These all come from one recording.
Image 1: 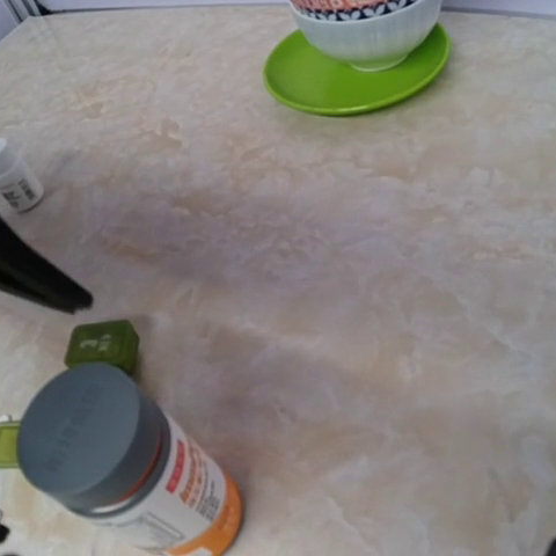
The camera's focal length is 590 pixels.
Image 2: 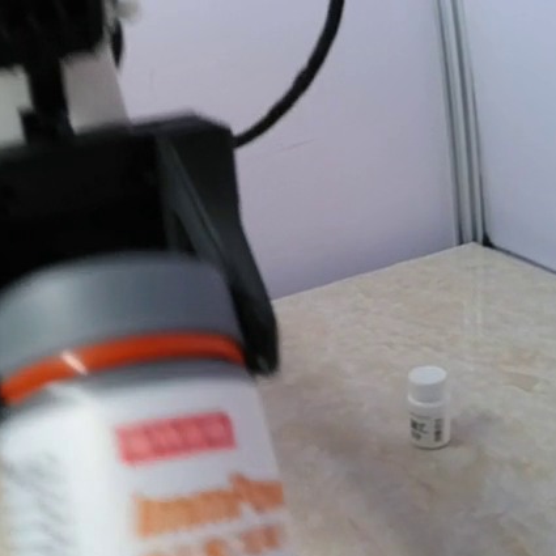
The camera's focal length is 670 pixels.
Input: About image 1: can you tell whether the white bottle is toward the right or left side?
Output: left
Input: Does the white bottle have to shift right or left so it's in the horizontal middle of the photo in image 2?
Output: left
